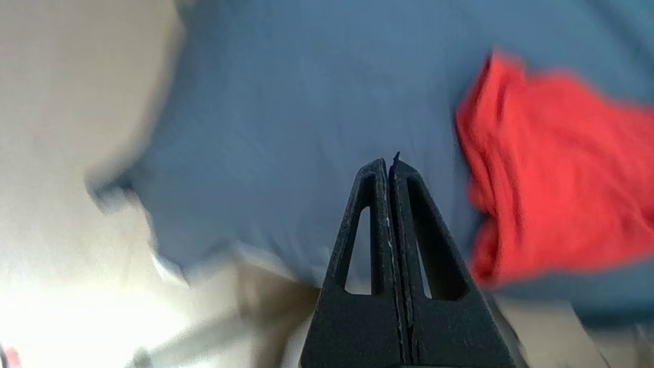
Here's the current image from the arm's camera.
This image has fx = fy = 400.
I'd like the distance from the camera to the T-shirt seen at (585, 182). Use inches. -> 14.2 in
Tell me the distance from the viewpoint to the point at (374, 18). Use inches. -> 13.3 in
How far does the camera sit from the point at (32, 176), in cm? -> 82.2 cm
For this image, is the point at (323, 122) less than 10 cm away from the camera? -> No
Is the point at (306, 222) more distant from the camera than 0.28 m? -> Yes
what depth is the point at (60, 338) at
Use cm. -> 72.6 cm
